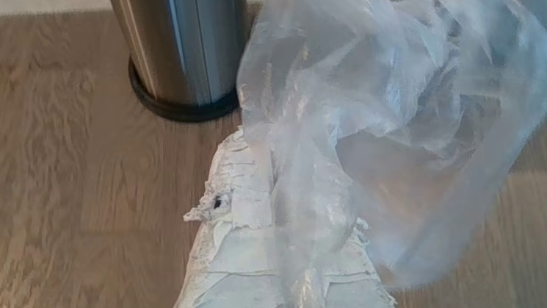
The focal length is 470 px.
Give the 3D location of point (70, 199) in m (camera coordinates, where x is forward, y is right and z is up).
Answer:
(0.729, -0.325, -0.072)

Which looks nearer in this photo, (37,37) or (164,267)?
(164,267)

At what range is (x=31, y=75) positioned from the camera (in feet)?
2.71

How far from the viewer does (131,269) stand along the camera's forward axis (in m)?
0.69

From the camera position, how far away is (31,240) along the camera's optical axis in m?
0.70

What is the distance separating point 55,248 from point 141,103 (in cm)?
27.9

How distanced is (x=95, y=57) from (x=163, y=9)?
1.098 ft

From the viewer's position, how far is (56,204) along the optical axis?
2.376 ft

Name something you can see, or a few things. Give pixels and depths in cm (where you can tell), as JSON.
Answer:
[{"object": "trash bag", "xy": [401, 90]}, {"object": "steel bin", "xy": [174, 1], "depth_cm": 56.3}]

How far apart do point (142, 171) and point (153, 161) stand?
0.077 feet

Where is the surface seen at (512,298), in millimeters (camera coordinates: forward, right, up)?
(699, 334, -204)

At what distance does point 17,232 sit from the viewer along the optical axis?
70.2 centimetres

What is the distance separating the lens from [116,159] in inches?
30.01

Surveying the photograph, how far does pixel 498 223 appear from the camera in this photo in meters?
0.74

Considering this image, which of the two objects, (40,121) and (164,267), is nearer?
(164,267)

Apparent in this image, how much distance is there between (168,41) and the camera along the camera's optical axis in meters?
0.63

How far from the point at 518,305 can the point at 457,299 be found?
8.5 centimetres
